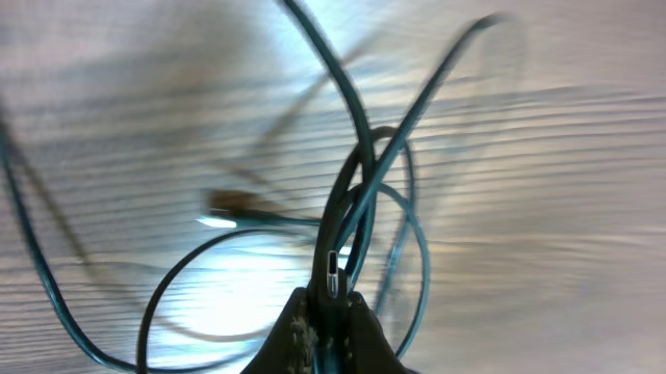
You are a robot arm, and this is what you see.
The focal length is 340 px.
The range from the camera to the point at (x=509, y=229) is 25.7 centimetres.
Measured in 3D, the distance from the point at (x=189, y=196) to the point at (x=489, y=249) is 21.7 centimetres.
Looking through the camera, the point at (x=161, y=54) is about 16.3 centimetres away.
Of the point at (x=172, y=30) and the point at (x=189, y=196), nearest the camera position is the point at (x=172, y=30).
